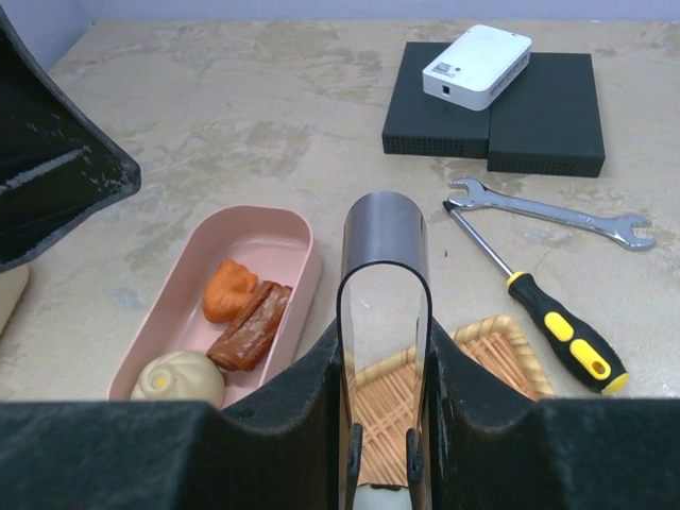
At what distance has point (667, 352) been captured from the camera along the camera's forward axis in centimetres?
29.2

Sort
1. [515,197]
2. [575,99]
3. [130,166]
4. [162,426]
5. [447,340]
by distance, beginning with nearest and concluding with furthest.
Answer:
[162,426] < [447,340] < [130,166] < [515,197] < [575,99]

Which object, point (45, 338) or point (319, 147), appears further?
point (319, 147)

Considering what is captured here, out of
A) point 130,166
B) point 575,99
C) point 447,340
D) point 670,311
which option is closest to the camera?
point 447,340

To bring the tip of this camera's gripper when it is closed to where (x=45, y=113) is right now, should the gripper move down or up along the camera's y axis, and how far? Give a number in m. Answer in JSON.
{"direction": "up", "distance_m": 0.072}

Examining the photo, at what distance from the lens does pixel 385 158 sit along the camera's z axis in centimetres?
44.8

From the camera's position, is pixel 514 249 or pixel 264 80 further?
pixel 264 80

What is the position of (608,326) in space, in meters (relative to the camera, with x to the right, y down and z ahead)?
(0.193, 0.052, 0.311)

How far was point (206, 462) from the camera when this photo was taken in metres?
0.040

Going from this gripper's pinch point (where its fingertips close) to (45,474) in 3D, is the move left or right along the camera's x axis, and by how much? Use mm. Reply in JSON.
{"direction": "left", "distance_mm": 35}

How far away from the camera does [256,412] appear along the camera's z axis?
0.077 m

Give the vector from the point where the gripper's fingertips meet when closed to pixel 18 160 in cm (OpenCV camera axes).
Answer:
(-11.0, -5.6, 0.2)

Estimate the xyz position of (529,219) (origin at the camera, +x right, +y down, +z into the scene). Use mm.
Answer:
(161, -30, 377)

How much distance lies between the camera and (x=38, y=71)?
141mm

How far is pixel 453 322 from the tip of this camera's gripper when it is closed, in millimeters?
202

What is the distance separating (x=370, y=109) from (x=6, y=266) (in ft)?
1.342

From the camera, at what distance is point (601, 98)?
45.0 centimetres

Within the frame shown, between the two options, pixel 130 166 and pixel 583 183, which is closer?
pixel 130 166

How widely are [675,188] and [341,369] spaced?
15.68 inches

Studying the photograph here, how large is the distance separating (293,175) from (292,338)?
184 mm

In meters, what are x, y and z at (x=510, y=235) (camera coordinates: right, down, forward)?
(0.142, -0.016, 0.371)

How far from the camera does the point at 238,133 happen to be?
20.01 inches

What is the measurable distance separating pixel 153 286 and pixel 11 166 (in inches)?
10.64

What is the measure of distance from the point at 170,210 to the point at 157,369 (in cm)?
19.0

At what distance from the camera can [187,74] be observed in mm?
593

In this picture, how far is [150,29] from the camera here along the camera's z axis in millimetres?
678

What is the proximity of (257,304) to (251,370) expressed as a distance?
0.154ft
